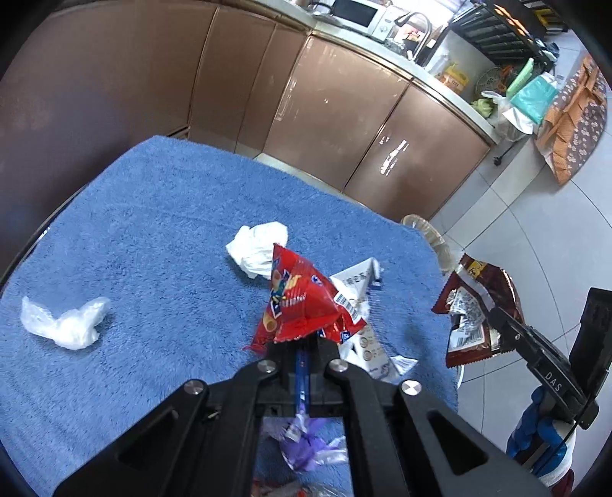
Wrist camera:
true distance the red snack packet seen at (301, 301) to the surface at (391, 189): 1069 millimeters
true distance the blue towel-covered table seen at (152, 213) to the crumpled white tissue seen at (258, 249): 134 millimeters
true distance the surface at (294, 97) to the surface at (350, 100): 245 millimeters
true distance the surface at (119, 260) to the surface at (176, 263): 63 millimeters
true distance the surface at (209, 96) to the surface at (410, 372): 678 millimeters
